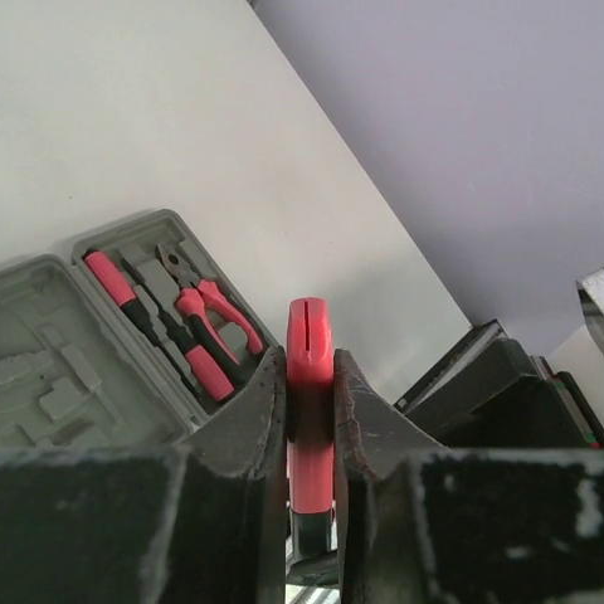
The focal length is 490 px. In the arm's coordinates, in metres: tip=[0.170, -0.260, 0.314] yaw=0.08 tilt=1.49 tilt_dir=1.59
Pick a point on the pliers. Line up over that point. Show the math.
Pliers: pixel (199, 295)
Going straight down, the gripper lands at: (78, 519)
Offset right in the picture ≈ 0.056 m
Offset up in the picture ≈ 0.208 m
Picture right, in the arm's axes = (cos(yaw), sin(yaw)) = (cos(0.08), sin(0.08)) = (0.997, 0.080)
Picture up, in the arm's axes = (-sin(yaw), cos(yaw)) = (-0.080, 0.997)
Move = offset right · picture right + offset up · picture up = 0.056 · (0.997, 0.080) + 0.208 · (-0.080, 0.997) = (0.039, 0.212) m
Goal = tip + move = (0.170, -0.260) + (0.039, 0.212) = (0.209, -0.048) m
Length of the move = √(0.039² + 0.212²) = 0.216 m
Already lined up (within 0.02 m)? 0.216 ≥ 0.02, so no
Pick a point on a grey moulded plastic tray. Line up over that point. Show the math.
Grey moulded plastic tray: pixel (34, 357)
Going straight down, the gripper lands at: (78, 519)
Offset right in the picture ≈ -0.063 m
Offset up in the picture ≈ 0.106 m
Picture right, in the arm's axes = (cos(yaw), sin(yaw)) = (cos(0.08), sin(0.08)) = (0.997, 0.080)
Picture up, in the arm's axes = (-sin(yaw), cos(yaw)) = (-0.080, 0.997)
Move = offset right · picture right + offset up · picture up = -0.063 · (0.997, 0.080) + 0.106 · (-0.080, 0.997) = (-0.071, 0.101) m
Goal = tip + move = (0.170, -0.260) + (-0.071, 0.101) = (0.099, -0.159) m
Length of the move = √((-0.071)² + 0.101²) = 0.123 m
Already lined up (within 0.02 m)? 0.123 ≥ 0.02, so no
